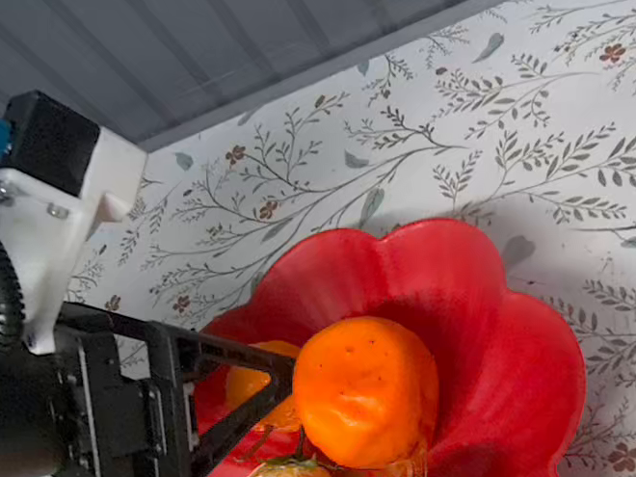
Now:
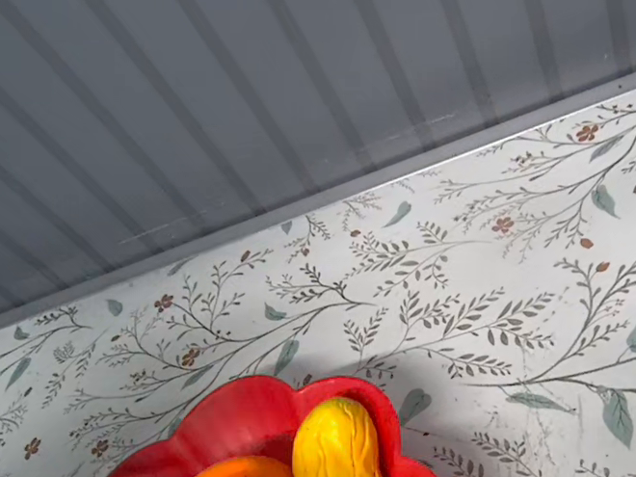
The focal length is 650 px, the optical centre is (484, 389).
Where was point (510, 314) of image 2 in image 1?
[623, 152]
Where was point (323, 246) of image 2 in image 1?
[405, 86]
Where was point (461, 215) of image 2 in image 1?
[562, 45]
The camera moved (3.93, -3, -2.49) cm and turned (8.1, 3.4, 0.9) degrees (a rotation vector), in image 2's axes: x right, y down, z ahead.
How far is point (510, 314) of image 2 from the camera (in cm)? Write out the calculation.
In image 1: (623, 152)
Lens distortion: small, but non-square pixels can throw off triangulation
Depth ≈ 42.0 cm
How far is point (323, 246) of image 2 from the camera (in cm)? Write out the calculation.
In image 1: (405, 86)
Lens distortion: small, but non-square pixels can throw off triangulation
Depth ≈ 51.5 cm
